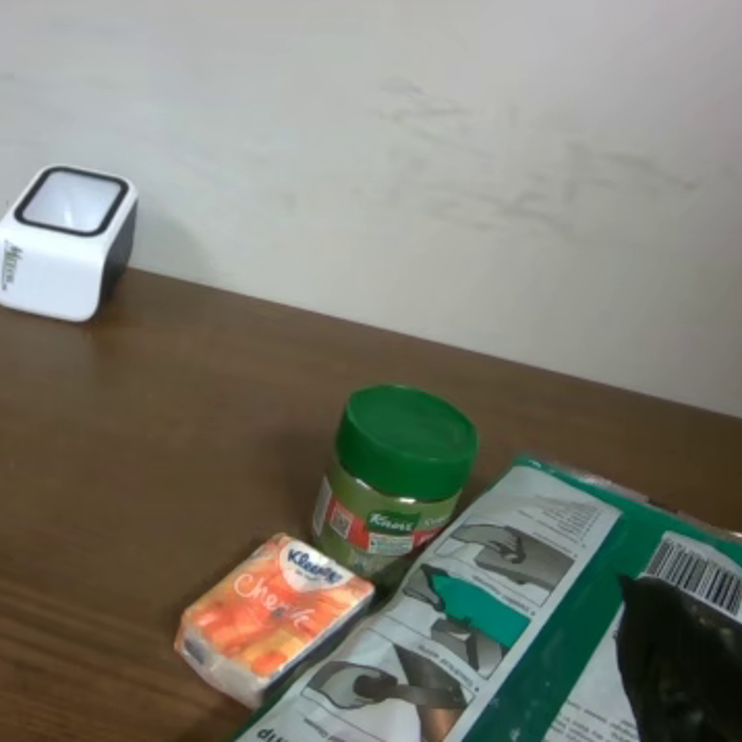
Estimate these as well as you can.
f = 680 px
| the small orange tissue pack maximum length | 0.077 m |
